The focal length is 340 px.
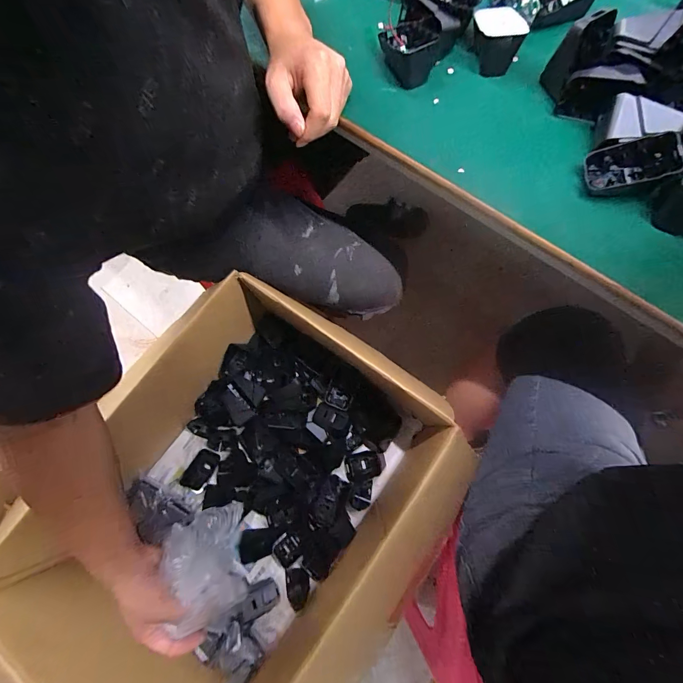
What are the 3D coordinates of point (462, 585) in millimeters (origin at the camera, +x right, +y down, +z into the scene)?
(151, 306, 427)

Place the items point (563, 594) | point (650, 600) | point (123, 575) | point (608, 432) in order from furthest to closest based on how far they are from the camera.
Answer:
point (608, 432) → point (123, 575) → point (563, 594) → point (650, 600)

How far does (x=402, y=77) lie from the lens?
15.05 inches

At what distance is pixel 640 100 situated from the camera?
0.310 metres

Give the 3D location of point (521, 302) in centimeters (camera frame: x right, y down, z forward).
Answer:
(53.9, -11.8, 101.9)

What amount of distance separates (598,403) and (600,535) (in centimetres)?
18.8

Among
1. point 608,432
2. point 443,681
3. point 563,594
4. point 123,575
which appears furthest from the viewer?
point 443,681

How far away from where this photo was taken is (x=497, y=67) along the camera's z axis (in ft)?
1.243

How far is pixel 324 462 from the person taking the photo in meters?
0.591

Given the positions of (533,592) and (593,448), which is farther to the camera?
(593,448)

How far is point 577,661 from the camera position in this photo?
0.983 feet

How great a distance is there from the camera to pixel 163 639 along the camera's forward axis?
15.54 inches

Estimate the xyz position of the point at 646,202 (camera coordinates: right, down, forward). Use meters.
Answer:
(0.296, -0.135, 0.331)

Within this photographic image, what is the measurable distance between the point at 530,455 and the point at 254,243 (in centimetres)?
48.9

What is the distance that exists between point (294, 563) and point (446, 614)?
9.76 inches

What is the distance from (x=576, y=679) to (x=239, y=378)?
54.9 centimetres

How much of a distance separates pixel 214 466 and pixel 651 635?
606mm

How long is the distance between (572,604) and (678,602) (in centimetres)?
8.3

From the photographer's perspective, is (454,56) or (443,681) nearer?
(454,56)

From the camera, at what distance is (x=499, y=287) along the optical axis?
1064mm

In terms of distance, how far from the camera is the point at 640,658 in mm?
273

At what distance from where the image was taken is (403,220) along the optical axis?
117.5cm

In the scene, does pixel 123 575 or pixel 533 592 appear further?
pixel 123 575
